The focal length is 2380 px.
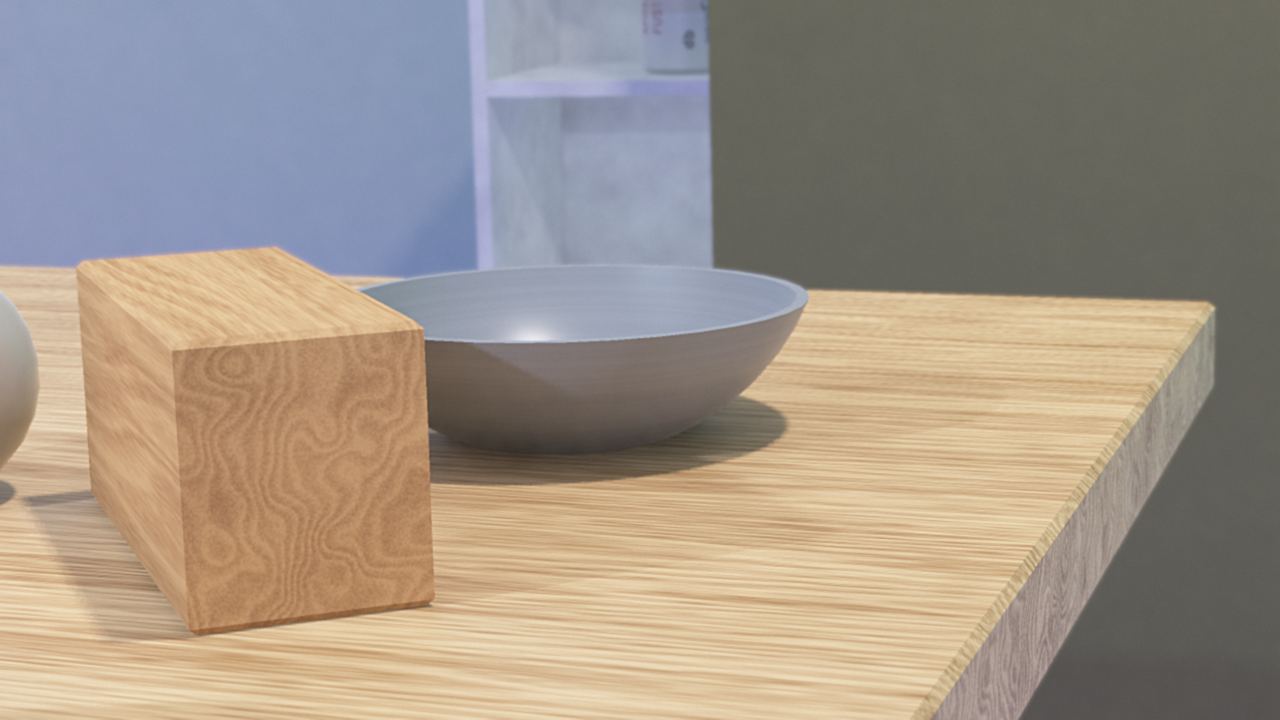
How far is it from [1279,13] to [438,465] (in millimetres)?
1059

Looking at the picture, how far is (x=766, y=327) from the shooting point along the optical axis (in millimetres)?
567

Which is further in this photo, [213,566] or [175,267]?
[175,267]

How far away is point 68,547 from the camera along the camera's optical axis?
0.504m

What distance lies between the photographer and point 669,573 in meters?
0.473

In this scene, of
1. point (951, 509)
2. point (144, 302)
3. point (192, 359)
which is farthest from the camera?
point (951, 509)

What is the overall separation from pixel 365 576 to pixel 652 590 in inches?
2.20

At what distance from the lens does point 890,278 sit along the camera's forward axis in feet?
5.296

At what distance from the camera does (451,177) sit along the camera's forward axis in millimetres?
3217

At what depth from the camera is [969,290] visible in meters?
1.597

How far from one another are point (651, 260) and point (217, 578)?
1.987 m

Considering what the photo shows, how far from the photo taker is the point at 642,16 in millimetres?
2169

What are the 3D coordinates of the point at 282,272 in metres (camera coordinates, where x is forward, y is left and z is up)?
(0.510, 0.077, 0.019)

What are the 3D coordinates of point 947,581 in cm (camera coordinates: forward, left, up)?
(46.2, -6.0, -4.3)

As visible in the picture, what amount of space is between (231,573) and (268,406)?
3.2cm

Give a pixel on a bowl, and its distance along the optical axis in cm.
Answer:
(589,374), 54.7 cm

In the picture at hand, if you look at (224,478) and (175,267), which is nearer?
(224,478)

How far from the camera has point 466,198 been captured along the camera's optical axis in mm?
3234
